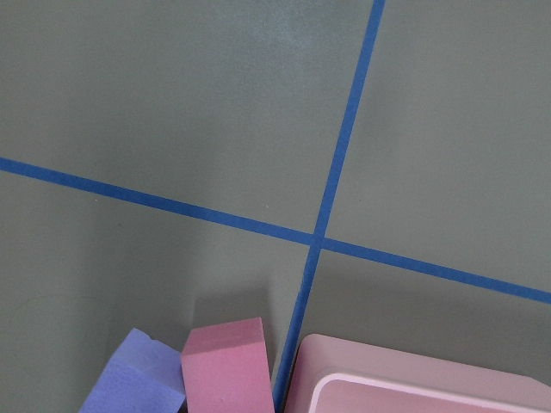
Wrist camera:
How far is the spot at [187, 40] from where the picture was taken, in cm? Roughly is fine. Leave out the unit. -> 33
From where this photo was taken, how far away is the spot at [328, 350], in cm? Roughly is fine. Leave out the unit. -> 30
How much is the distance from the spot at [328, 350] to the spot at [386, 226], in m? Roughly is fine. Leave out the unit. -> 0.12
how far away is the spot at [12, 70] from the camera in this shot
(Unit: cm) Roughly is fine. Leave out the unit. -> 32
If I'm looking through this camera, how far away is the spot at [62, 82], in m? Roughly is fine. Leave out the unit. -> 0.32
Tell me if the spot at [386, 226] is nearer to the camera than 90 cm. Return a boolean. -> True
